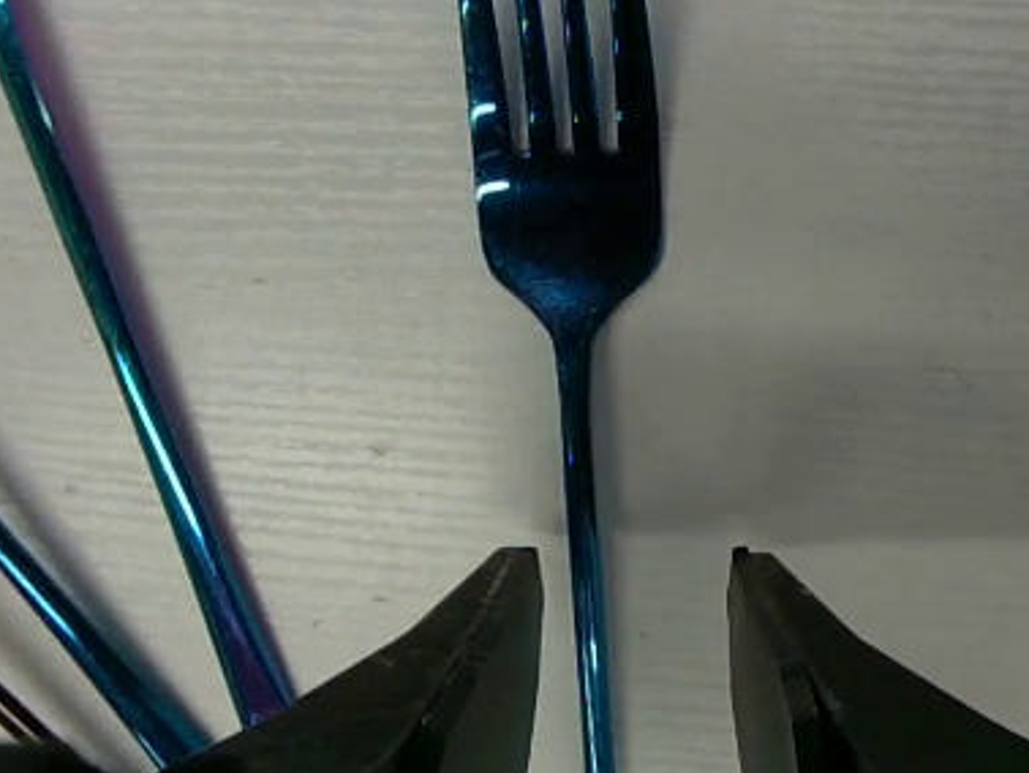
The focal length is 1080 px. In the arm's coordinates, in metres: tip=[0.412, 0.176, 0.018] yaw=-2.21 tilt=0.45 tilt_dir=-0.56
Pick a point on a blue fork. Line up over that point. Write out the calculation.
Blue fork: pixel (570, 216)
Spot straight below the gripper: (634, 536)
Gap right in the picture ≈ -0.007 m
Gap up in the picture ≈ 0.048 m
Picture right, in the arm's axes = (cos(yaw), sin(yaw)) = (cos(-2.21), sin(-2.21)) = (-0.597, -0.803)
Picture up, in the arm's axes = (-sin(yaw), cos(yaw)) = (0.803, -0.597)
Move = gap right × picture right + gap up × picture up = -0.007 × (-0.597, -0.803) + 0.048 × (0.803, -0.597) = (0.043, -0.023) m
Goal = tip + move = (0.412, 0.176) + (0.043, -0.023) = (0.455, 0.153) m
Distance to move = √(0.043² + (-0.023)²) = 0.049 m
Lined up to begin with (within 0.02 m)? 0.049 ≥ 0.02, so no
